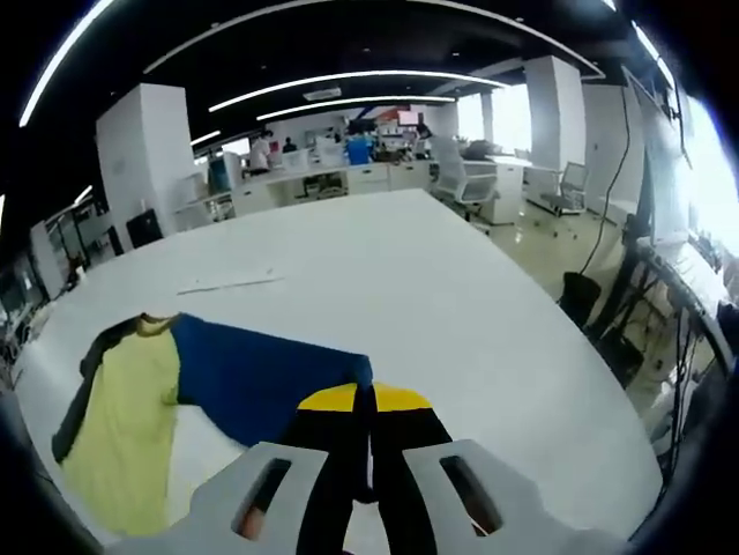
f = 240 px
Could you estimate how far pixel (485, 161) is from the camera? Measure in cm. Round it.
Somewhere near 227 cm.
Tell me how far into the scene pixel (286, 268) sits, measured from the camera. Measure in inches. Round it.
I'd estimate 19 in.
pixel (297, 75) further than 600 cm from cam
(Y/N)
N
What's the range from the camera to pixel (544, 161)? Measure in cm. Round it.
Around 286 cm.
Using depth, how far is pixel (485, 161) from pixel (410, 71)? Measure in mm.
Approximately 3445 mm.
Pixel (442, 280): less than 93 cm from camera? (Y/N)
Y
